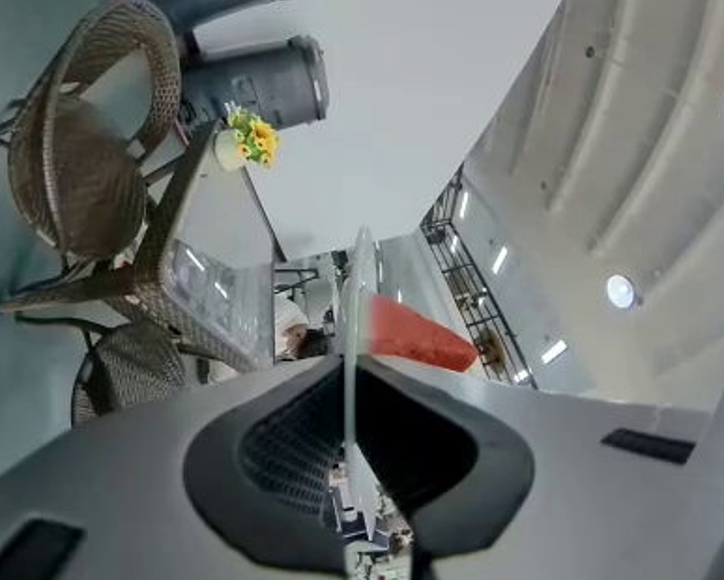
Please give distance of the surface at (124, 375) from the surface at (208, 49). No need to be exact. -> 8 ft
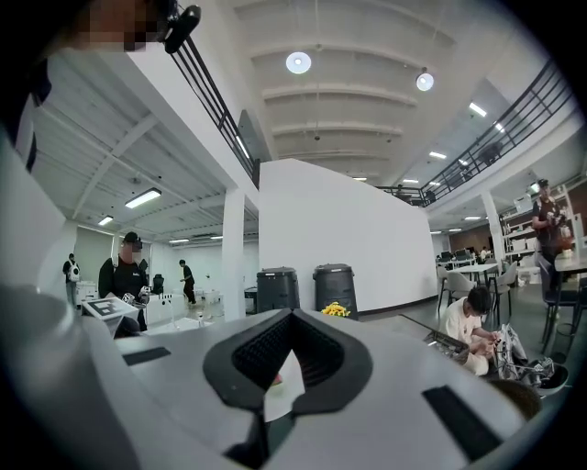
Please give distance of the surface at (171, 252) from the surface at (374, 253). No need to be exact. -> 24 ft
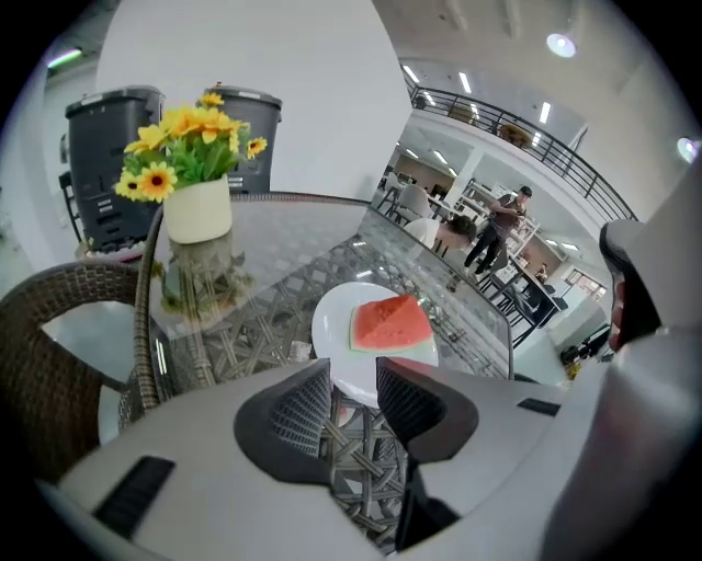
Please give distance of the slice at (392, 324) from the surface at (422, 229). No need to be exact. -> 3 ft
